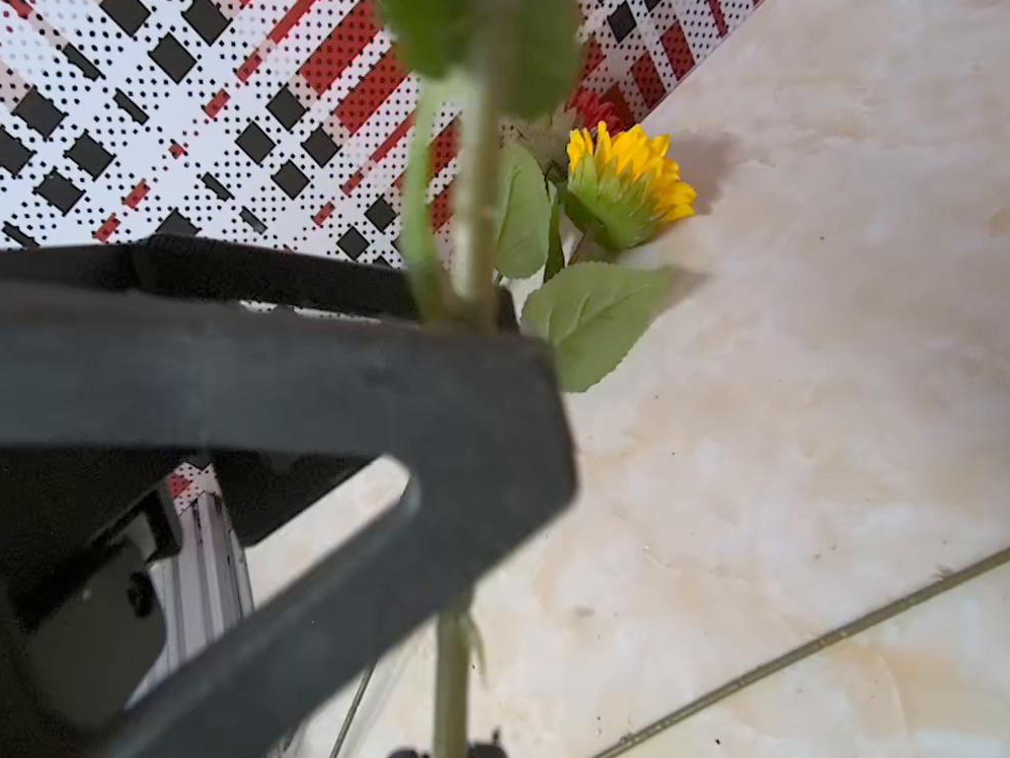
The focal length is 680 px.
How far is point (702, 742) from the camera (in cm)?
28.8
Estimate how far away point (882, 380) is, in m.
0.31
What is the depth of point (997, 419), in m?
0.28
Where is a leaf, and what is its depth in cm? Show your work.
Location: (591, 312)
Endpoints: (571, 265), (630, 347)
Apparent span = √((630 - 571)² + (347 - 265)²) = 101 px
Real span ≈ 5.9 cm
Distance from the camera = focal length · real span / apparent span = 680 · 5.9 / 101 = 39.7 cm
